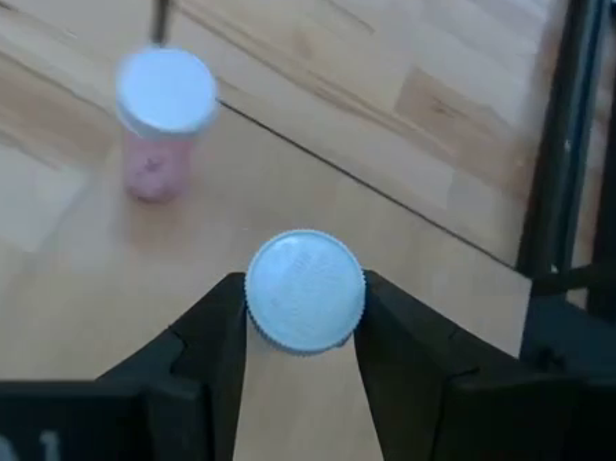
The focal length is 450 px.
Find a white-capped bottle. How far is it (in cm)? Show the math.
Location: (305, 292)
Edge pixels: (305, 230), (305, 354)
Span in pixels = 354 − 230 = 124 px
Real span ≈ 2.6 cm
Distance = focal length × real span ÷ span in pixels = 450 × 2.6 ÷ 124 = 9.4 cm
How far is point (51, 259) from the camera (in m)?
0.15
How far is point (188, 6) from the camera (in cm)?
25.8
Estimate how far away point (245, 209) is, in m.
0.18
